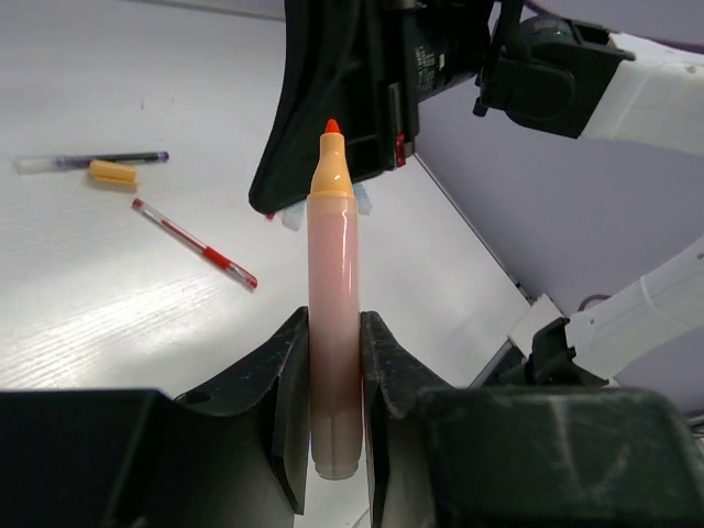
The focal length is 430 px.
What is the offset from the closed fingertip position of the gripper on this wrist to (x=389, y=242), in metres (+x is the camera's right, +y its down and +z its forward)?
(0.057, -0.057, 0.487)

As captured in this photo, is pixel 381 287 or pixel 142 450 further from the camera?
pixel 381 287

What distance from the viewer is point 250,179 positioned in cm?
53.9

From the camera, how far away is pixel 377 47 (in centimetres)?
22.1

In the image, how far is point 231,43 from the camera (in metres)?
0.668

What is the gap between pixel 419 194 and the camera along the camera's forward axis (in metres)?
0.755

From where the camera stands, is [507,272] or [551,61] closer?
[551,61]

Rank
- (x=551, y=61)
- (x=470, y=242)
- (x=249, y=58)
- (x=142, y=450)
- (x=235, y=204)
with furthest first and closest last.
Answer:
(x=470, y=242)
(x=249, y=58)
(x=235, y=204)
(x=551, y=61)
(x=142, y=450)

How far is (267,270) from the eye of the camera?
0.484 metres

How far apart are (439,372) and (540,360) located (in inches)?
4.85

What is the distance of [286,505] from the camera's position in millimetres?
75

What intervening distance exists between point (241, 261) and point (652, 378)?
71.7cm

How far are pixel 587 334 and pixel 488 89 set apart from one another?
31.0 centimetres

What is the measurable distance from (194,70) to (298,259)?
1.011 feet

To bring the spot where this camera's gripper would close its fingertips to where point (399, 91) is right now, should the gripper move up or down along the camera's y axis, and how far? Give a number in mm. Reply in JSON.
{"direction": "up", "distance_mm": 115}

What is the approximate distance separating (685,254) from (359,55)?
0.355 metres

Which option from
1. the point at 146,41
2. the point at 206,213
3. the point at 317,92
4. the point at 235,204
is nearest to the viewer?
the point at 317,92

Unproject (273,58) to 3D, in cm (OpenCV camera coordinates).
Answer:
(-13.6, -35.2, 71.4)

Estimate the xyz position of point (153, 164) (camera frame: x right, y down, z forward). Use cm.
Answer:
(-22.1, -11.6, 46.8)

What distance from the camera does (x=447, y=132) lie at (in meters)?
0.826

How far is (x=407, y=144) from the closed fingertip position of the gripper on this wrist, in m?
0.143

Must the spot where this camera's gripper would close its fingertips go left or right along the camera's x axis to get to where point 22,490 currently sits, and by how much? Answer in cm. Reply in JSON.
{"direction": "left", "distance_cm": 1.8}

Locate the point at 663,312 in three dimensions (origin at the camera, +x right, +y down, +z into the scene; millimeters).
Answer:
(287, 40, 396)

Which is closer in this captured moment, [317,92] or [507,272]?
[317,92]

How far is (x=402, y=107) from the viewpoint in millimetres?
242

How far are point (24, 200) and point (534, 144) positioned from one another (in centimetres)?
71.7

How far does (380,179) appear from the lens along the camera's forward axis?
2.321ft
